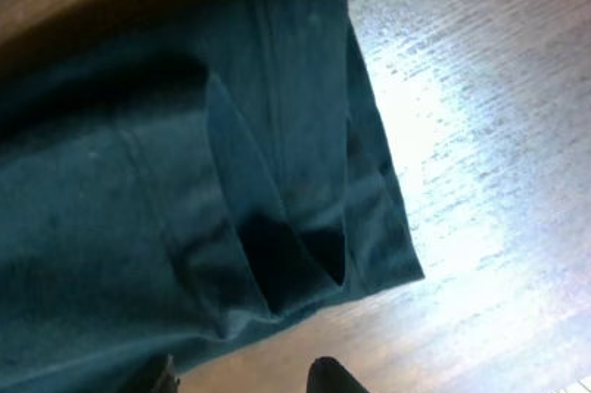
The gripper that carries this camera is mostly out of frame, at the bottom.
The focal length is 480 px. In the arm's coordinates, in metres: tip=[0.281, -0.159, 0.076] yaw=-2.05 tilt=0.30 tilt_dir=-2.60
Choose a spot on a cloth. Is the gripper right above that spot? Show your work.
Cloth: at (142, 205)
Where the gripper would land: (183, 190)
Error right in the image: about -0.013 m
Error up in the image: about -0.005 m
Image right, in the arm's axes = (cos(yaw), sin(yaw)) = (cos(-2.05), sin(-2.05)) = (-0.461, -0.887)
Image up, in the arm's axes = (-sin(yaw), cos(yaw)) = (0.887, -0.461)
Move = error right * image right + error up * image up = -0.013 * (-0.461, -0.887) + (-0.005) * (0.887, -0.461) = (0.002, 0.014) m
Goal = tip + move = (0.281, -0.159) + (0.002, 0.014) = (0.283, -0.145) m
Distance to move = sqrt(0.002^2 + 0.014^2) = 0.014 m
Lined up (within 0.02 m)? 0.014 < 0.02, so yes
